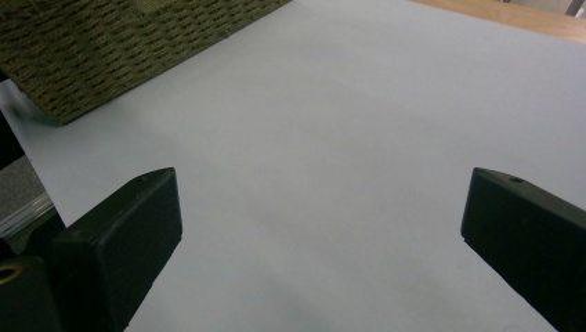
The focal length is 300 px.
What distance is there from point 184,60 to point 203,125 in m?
0.132

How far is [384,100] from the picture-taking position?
0.312 m

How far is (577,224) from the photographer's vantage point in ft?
0.207

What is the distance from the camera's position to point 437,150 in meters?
0.265

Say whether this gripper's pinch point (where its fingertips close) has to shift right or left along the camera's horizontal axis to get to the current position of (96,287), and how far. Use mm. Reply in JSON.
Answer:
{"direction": "left", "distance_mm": 47}

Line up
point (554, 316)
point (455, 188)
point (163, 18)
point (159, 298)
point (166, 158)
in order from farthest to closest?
point (163, 18), point (166, 158), point (455, 188), point (159, 298), point (554, 316)

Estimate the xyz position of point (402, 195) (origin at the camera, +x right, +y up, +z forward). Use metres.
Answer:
(0.089, -0.024, 0.243)

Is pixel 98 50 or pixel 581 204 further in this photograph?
pixel 98 50

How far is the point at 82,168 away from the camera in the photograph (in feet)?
0.993

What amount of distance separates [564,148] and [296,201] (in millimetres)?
230

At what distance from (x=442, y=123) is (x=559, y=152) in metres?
0.092

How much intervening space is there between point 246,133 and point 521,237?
0.259 m

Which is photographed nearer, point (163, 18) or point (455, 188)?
point (455, 188)

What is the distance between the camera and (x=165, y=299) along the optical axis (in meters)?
0.216

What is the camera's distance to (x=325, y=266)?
0.712ft

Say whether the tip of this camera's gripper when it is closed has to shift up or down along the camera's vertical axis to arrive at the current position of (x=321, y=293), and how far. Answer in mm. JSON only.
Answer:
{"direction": "down", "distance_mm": 81}

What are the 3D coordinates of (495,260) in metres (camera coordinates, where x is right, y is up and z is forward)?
(0.057, -0.027, 0.084)

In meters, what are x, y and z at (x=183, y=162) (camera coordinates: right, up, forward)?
(-0.107, 0.003, 0.293)

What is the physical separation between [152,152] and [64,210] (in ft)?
0.302

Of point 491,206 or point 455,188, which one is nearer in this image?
point 491,206

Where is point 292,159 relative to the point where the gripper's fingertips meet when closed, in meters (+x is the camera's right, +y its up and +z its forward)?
(-0.009, 0.012, 0.167)

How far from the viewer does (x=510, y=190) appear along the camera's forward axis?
78 mm

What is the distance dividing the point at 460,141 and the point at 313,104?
146mm

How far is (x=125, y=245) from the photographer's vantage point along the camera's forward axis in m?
0.065

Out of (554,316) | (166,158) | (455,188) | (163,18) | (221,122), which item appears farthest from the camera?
(163,18)

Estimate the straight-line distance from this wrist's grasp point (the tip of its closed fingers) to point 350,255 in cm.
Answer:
12.7

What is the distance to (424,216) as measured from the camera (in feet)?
0.755
